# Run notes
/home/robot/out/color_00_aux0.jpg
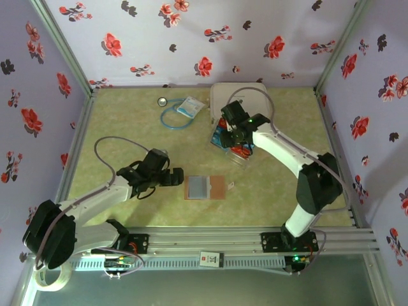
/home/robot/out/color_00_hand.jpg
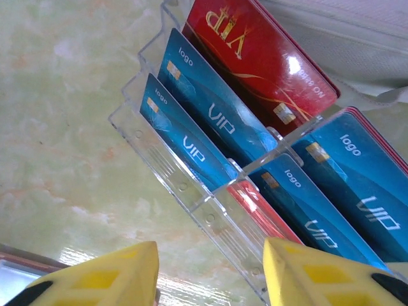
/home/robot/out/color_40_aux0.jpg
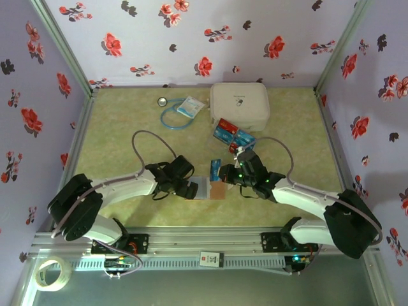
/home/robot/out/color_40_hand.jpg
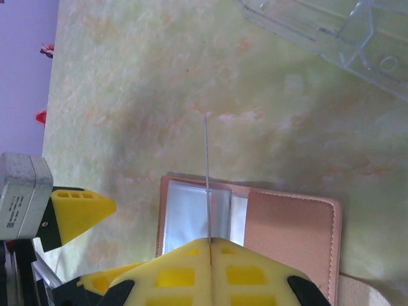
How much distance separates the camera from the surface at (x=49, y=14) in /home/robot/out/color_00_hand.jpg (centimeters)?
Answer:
23.2
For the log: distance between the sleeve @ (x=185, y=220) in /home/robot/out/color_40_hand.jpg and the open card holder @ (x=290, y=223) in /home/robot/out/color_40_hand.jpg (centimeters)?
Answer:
8.9
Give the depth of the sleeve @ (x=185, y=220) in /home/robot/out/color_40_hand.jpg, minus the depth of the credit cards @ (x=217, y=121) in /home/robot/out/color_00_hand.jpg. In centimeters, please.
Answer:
5.6
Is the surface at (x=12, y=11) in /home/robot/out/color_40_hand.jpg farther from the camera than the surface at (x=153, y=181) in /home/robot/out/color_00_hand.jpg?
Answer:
Yes.
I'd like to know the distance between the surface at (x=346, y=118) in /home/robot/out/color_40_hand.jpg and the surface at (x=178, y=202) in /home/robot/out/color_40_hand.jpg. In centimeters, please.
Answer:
14.4
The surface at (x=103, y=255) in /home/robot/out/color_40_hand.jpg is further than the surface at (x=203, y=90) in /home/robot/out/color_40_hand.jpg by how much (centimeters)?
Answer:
10.2
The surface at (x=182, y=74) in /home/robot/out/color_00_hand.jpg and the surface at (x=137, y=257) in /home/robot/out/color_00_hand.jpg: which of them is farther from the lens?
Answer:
surface at (x=182, y=74) in /home/robot/out/color_00_hand.jpg
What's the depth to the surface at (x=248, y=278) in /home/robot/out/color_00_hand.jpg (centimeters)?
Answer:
21.9
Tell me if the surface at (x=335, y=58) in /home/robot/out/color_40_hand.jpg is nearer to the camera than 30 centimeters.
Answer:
Yes.
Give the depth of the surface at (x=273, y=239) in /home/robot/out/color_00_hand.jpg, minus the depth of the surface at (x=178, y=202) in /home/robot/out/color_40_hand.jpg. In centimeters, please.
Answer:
-13.1
